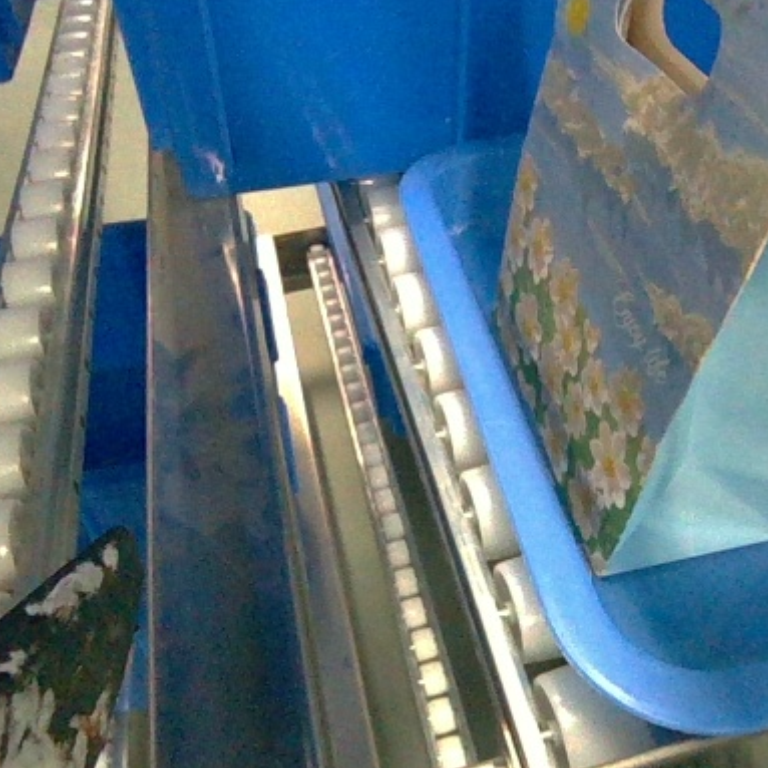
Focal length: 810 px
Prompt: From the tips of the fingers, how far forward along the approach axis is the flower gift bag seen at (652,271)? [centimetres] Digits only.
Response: 10

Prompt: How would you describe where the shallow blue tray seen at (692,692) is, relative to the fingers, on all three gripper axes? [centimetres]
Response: right by 6, down by 9 and forward by 4

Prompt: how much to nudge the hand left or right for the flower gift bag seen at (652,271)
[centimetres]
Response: right by 5

